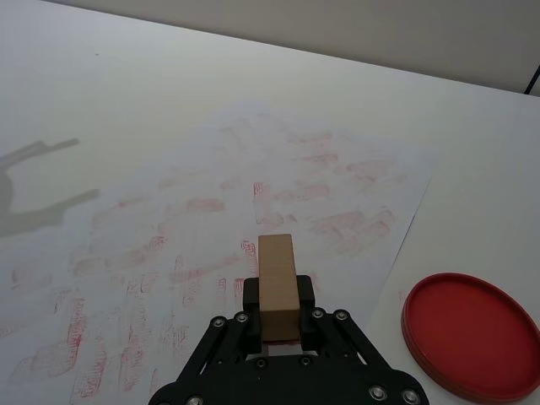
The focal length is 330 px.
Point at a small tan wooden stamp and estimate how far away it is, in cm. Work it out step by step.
Position in the image: (276, 265)
Opposite edges: (277, 235), (280, 341)
Size in the image = √((280 - 277)² + (341 - 235)²) = 106 px
True size ≈ 5.3 cm
Distance = focal length · true size / size in the image = 330 · 5.3 / 106 = 16.5 cm
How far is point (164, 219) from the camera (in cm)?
23.7
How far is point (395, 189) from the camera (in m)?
0.255
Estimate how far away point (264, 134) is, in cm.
30.8
